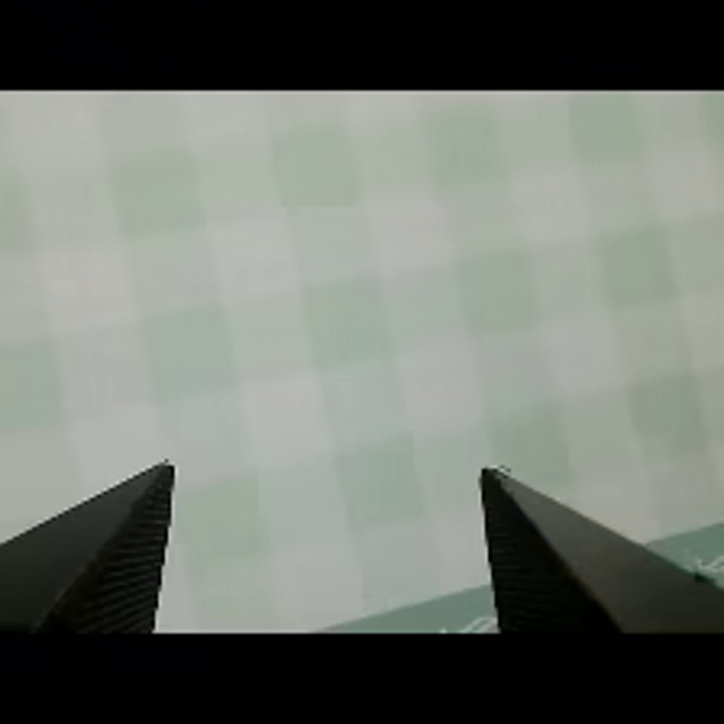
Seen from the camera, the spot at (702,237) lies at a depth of 0.413 m.
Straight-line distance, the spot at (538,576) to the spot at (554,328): 0.314 m.
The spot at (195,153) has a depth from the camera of 0.371 m.
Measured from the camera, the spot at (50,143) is 0.360 m away.
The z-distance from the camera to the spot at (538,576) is 0.099 m.
